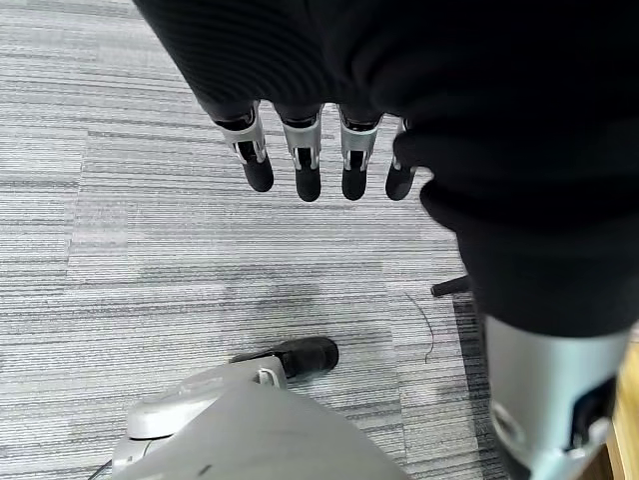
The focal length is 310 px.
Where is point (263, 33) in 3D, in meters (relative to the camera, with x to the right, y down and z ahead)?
(-0.013, -0.048, 0.066)

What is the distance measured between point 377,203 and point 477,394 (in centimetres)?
42.3

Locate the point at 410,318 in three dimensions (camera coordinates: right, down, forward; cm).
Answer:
(16.5, 11.8, 61.3)

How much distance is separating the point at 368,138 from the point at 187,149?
1.823 ft

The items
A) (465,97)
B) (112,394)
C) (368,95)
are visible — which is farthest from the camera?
(112,394)

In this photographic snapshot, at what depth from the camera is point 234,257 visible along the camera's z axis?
1.894ft

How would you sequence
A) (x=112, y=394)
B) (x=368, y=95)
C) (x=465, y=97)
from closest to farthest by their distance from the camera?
(x=465, y=97) < (x=368, y=95) < (x=112, y=394)

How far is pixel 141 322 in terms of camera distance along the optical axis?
1.732ft

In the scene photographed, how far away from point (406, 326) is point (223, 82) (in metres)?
0.583

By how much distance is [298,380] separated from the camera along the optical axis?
548mm

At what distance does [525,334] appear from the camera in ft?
0.204

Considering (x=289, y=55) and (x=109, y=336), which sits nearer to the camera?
(x=289, y=55)

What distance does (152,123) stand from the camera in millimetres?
606

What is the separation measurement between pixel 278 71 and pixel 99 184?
0.631 m

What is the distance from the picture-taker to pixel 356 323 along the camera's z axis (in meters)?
0.590

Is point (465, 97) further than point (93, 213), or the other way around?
point (93, 213)

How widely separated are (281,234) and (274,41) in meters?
0.541

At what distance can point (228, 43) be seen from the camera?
70 millimetres

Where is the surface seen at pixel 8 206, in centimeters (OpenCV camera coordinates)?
(-53.9, -8.8, 52.7)

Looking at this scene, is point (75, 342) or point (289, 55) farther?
point (75, 342)

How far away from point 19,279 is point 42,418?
22.3 cm

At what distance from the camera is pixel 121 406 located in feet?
1.634

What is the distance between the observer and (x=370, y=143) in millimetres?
163
